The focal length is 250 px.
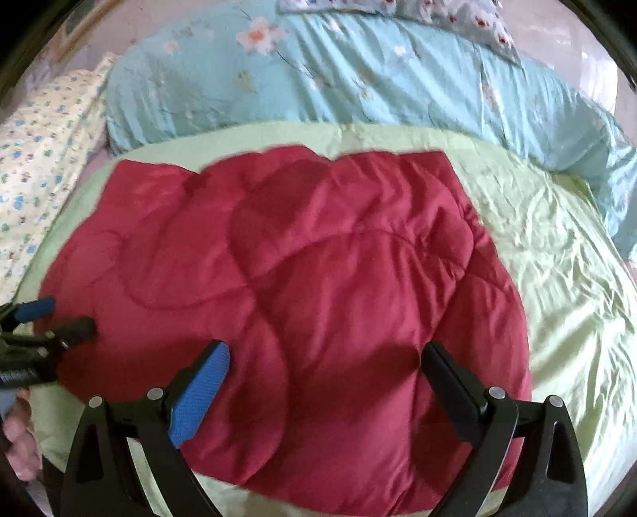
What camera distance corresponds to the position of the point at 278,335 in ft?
0.384

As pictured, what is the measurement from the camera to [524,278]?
0.207 meters

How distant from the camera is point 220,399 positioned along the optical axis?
0.098 meters

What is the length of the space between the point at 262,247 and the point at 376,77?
0.455m

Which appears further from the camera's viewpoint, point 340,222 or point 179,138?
point 179,138

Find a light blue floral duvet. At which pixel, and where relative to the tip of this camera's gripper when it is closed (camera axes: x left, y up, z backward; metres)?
(339, 76), offset (-0.031, 0.422, -0.241)

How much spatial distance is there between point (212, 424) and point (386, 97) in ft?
1.825

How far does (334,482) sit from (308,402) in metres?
0.041

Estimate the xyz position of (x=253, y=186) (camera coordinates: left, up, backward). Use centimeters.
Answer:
(5.9, 7.3, -19.5)

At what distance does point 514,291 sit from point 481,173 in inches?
13.11

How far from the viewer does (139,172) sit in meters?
0.216

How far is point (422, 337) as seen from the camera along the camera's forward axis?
11.9cm

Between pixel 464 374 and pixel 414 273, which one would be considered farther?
pixel 414 273

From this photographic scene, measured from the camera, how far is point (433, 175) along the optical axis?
192mm

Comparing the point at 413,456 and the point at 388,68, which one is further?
the point at 388,68

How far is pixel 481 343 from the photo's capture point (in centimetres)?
10.8

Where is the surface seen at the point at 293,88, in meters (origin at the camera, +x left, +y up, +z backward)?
(0.059, 0.370, -0.394)

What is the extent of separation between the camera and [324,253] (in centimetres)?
14.2
